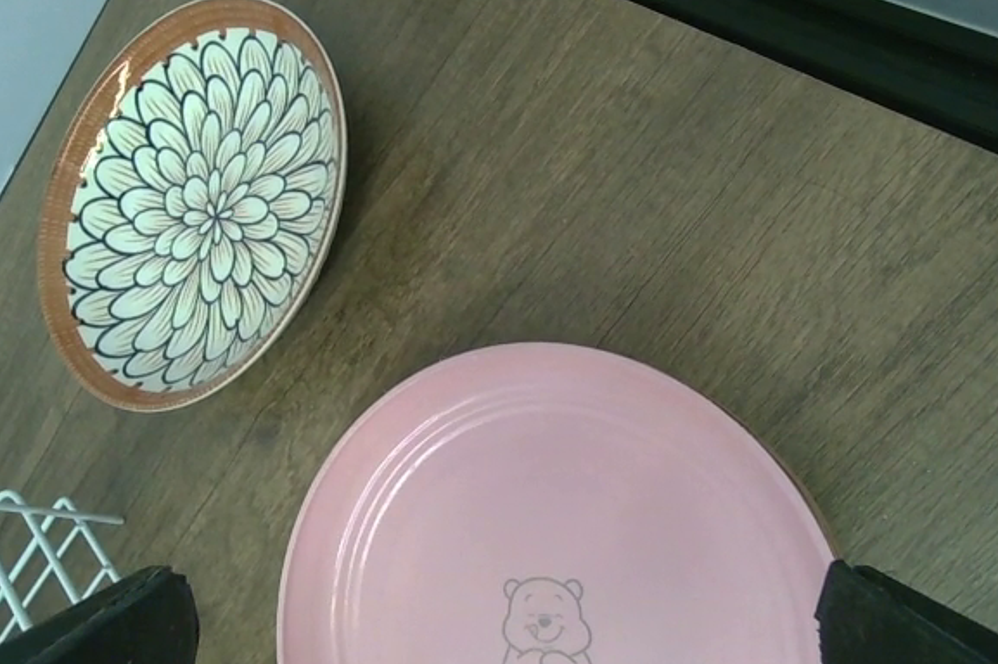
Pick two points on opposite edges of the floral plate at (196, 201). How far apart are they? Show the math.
Actual span ≈ 20.5 cm
Edge pixels: (116, 407), (269, 1)
Span in pixels = √((269 - 116)² + (407 - 1)²) = 434 px
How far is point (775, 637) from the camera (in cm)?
20.5
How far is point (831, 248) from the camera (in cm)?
22.9
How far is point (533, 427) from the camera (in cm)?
24.3
